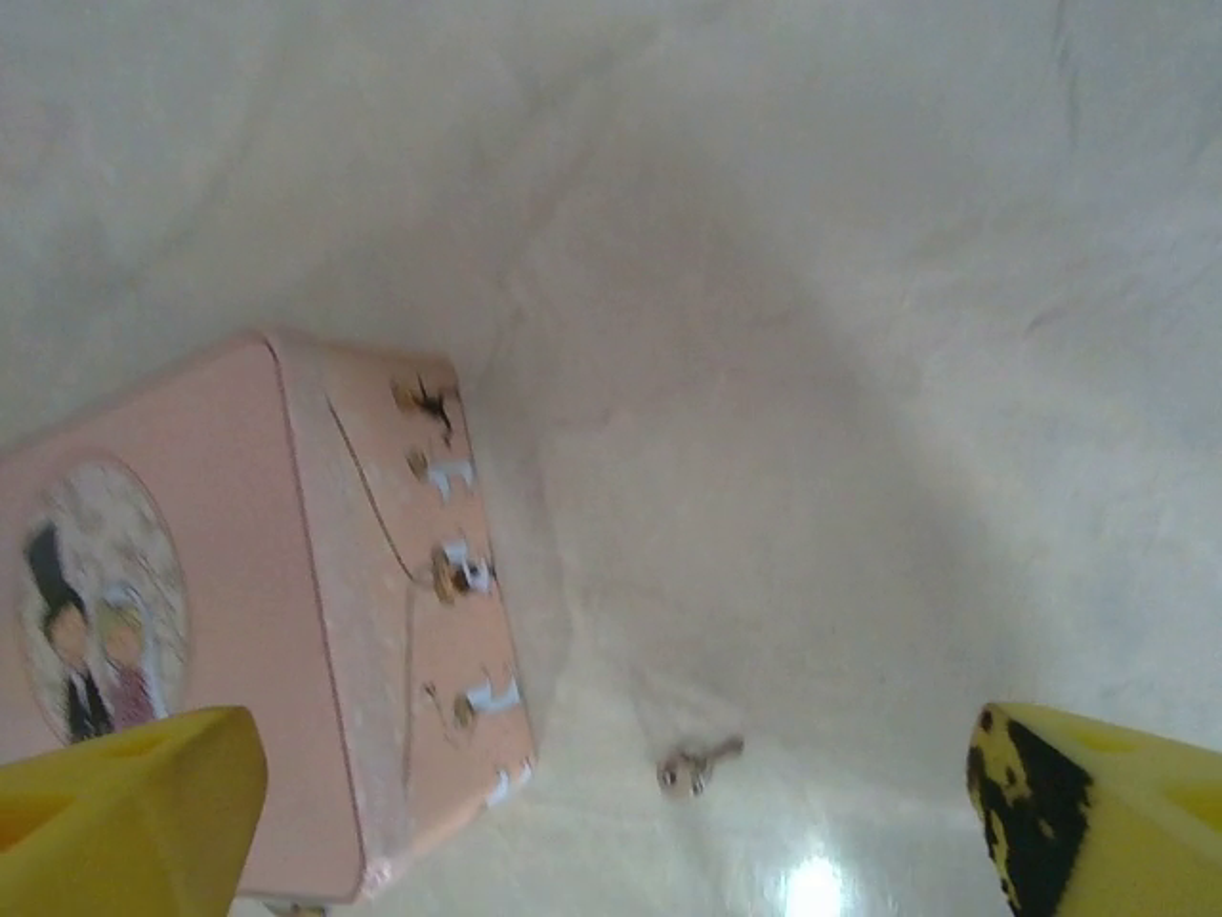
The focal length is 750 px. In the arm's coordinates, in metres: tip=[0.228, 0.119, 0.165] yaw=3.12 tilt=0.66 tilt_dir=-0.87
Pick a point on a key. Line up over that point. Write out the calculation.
Key: at (697, 767)
Spot straight below the gripper: (844, 581)
Error right in the picture ≈ -0.050 m
Error up in the picture ≈ -0.066 m
Picture right, in the arm's axes = (cos(yaw), sin(yaw)) = (cos(3.12), sin(3.12)) = (-1.000, 0.022)
Picture up, in the arm's axes = (-sin(yaw), cos(yaw)) = (-0.022, -1.000)
Move = error right × picture right + error up × picture up = -0.050 × (-1.000, 0.022) + (-0.066) × (-0.022, -1.000) = (0.051, 0.065) m
Target = tip + move = (0.228, 0.119) + (0.051, 0.065) = (0.279, 0.184) m
Length of the move = √(0.051² + 0.065²) = 0.083 m
Lined up to begin with (within 0.02 m)? 0.083 ≥ 0.02, so no
